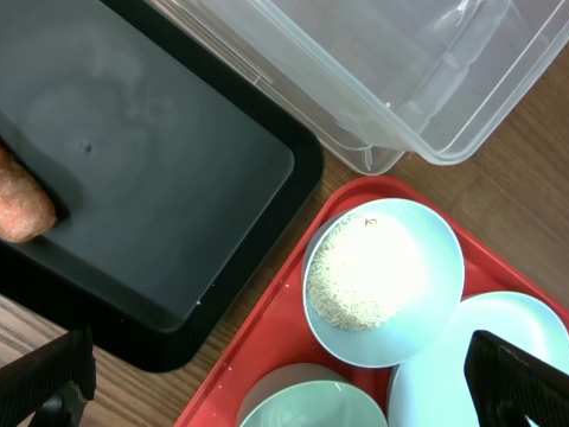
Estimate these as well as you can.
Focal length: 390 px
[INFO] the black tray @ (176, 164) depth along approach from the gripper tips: 18.3 centimetres.
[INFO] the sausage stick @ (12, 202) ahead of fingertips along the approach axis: 12.8 centimetres.
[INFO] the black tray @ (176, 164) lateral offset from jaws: Left: 7.3 centimetres.
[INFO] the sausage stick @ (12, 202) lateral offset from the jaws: Left: 15.5 centimetres.
